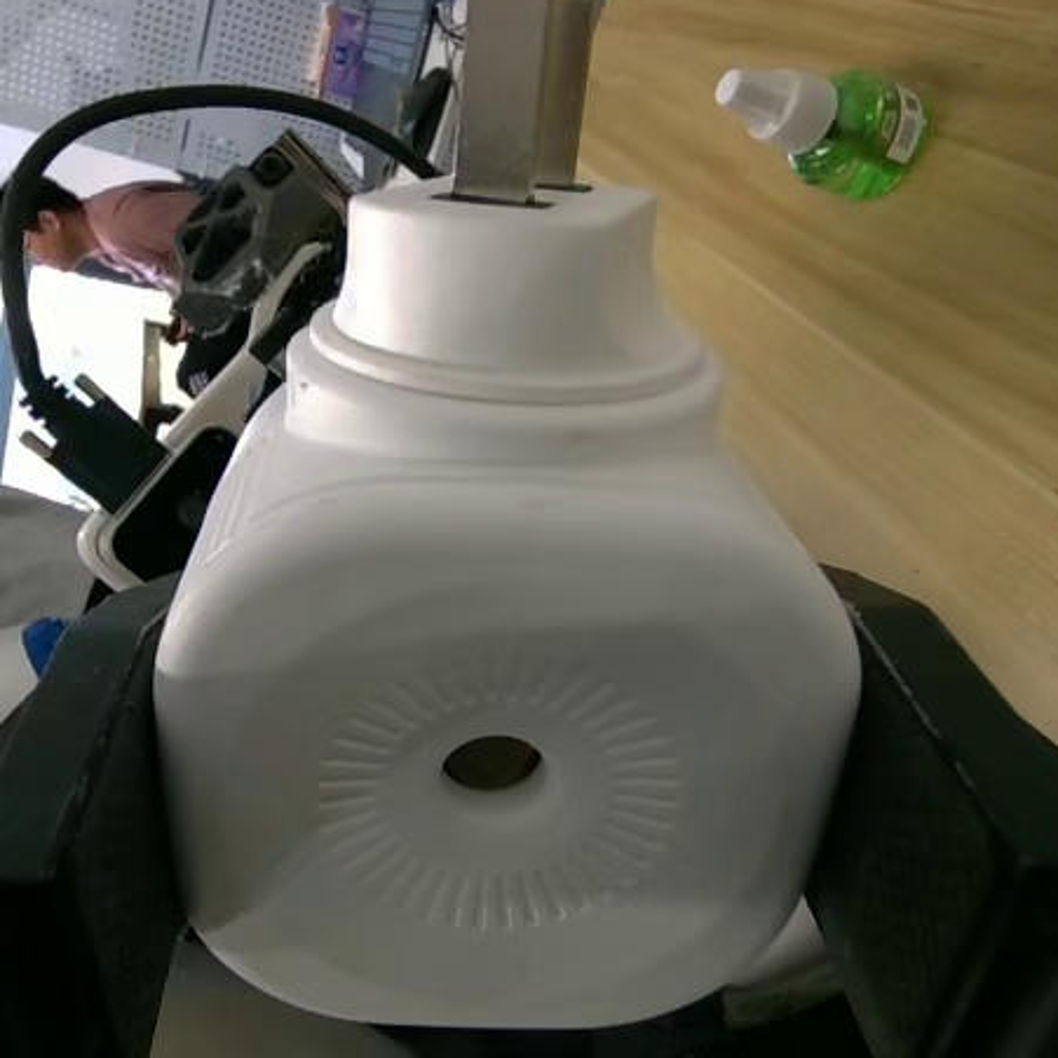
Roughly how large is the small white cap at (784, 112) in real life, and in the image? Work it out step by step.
Actual span ≈ 3.7 cm
Edges: (735, 112), (836, 112)
Span in pixels = 836 - 735 = 101 px
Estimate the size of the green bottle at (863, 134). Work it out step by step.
Actual span ≈ 6.4 cm
Edges: (751, 134), (925, 134)
Span in pixels = 925 - 751 = 174 px
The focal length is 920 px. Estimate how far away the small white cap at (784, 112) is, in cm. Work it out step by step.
Depth = focal length * actual span / span in pixels = 920 * 3.7 / 101 = 33.7 cm
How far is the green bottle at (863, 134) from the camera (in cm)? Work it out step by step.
Depth = focal length * actual span / span in pixels = 920 * 6.4 / 174 = 33.8 cm
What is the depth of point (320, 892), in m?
0.079
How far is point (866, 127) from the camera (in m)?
0.337
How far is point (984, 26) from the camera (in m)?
0.332
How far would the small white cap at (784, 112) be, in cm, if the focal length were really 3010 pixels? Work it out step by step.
Depth = focal length * actual span / span in pixels = 3010 * 3.7 / 101 = 110.3 cm
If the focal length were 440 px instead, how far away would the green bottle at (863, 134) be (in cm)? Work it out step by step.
Depth = focal length * actual span / span in pixels = 440 * 6.4 / 174 = 16.2 cm
